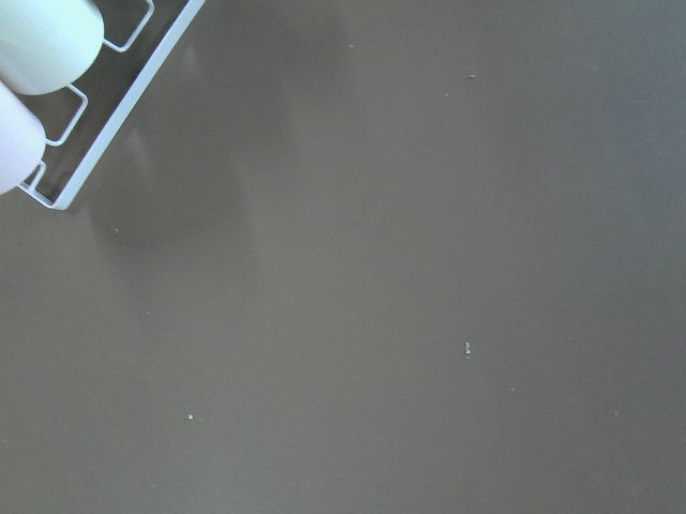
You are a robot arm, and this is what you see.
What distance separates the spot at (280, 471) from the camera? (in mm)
roughly 343 millimetres
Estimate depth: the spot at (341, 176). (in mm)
roughly 352 millimetres
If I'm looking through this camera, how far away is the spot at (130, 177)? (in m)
roughly 0.346 metres
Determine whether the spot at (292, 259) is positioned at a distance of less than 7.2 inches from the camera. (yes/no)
no
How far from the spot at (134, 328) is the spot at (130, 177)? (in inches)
roughly 4.1 inches
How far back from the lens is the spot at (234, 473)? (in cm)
roughly 34.1 centimetres
